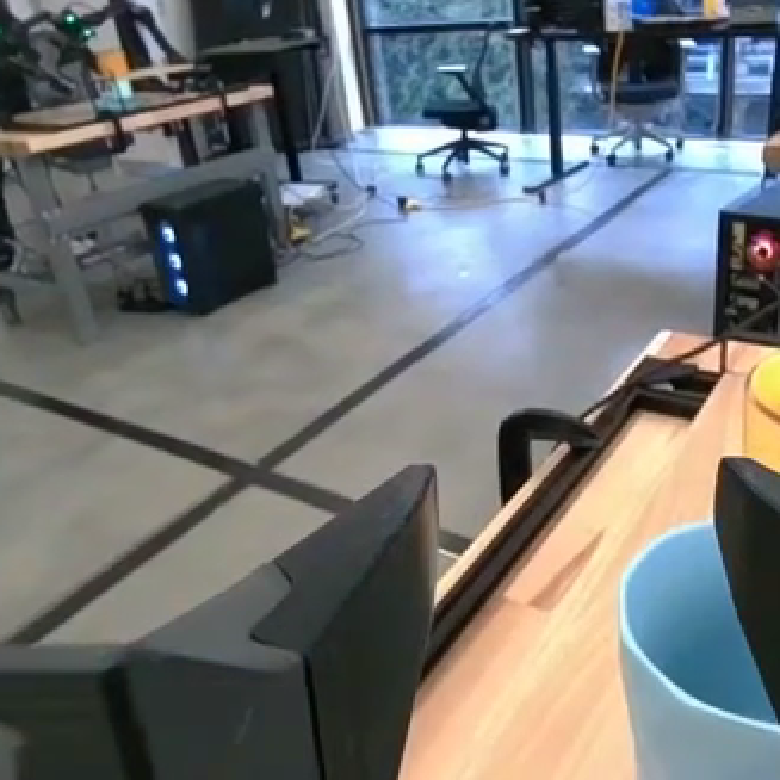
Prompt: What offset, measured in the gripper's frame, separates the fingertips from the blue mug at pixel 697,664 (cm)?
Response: 5.7 cm to the right; 13.5 cm down; 11.9 cm forward

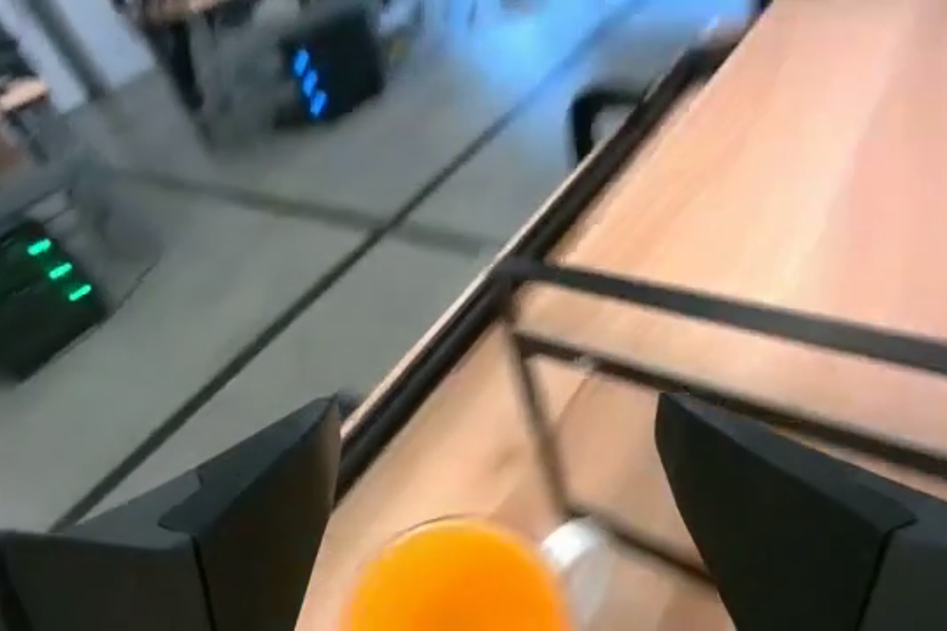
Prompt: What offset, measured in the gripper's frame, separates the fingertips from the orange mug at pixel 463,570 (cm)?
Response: 0.2 cm to the left; 10.9 cm down; 7.5 cm forward

